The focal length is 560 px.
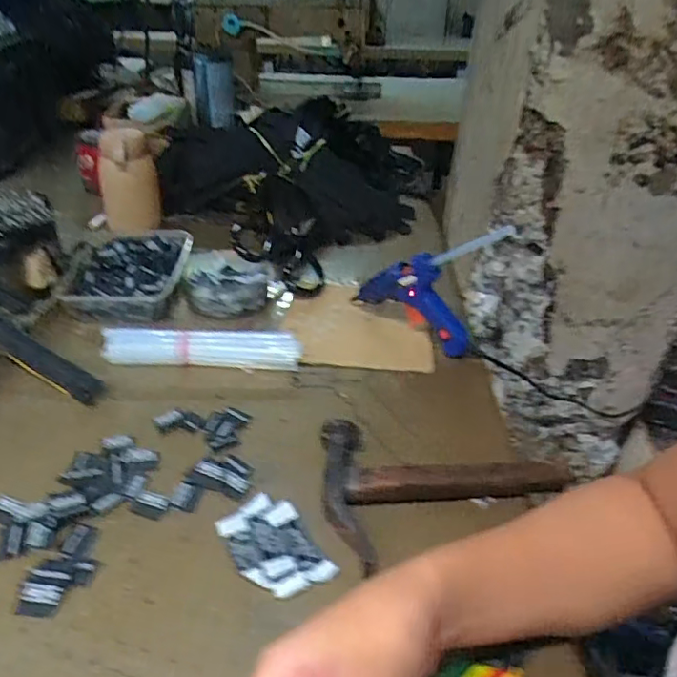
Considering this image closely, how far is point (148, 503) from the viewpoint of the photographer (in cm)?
40.6

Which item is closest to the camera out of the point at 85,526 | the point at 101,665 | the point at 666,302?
the point at 101,665

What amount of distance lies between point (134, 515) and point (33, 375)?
205mm

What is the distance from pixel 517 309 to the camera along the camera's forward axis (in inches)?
24.38

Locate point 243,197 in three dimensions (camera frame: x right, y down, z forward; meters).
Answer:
(-0.148, -0.219, 0.873)

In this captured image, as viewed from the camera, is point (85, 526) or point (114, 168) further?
point (114, 168)

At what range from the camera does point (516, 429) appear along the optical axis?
670 millimetres

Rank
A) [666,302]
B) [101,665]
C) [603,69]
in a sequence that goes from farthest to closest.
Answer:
[666,302], [603,69], [101,665]

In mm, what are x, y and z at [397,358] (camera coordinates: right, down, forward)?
(59, 20, 566)

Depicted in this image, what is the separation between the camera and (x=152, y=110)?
102.9 cm

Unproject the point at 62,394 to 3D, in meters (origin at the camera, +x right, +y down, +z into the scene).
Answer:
(-0.248, 0.050, 0.503)

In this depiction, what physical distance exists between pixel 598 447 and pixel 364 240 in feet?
1.346

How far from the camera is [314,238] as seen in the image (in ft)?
2.584

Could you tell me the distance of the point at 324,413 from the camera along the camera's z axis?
19.63 inches

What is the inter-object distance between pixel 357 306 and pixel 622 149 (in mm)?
299

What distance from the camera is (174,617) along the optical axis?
341mm

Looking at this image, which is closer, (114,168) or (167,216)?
(114,168)

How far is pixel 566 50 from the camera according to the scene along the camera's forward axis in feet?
1.460

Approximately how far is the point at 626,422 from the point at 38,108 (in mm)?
1265

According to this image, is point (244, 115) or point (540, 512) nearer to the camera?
point (540, 512)

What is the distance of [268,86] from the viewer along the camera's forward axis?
167.5cm

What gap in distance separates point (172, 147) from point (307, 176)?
0.740 feet

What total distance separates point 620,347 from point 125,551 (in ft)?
1.697
